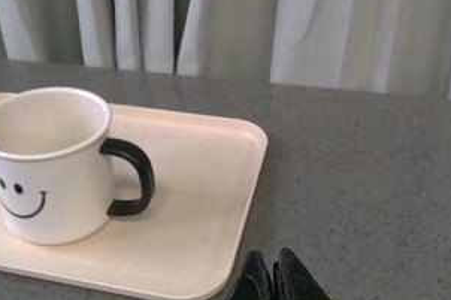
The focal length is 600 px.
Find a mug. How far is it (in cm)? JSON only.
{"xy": [48, 167], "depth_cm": 39.3}
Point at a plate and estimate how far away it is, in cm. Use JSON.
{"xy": [170, 254], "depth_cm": 44.0}
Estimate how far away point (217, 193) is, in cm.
50.1
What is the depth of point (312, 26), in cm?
60.4
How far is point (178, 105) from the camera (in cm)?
63.4
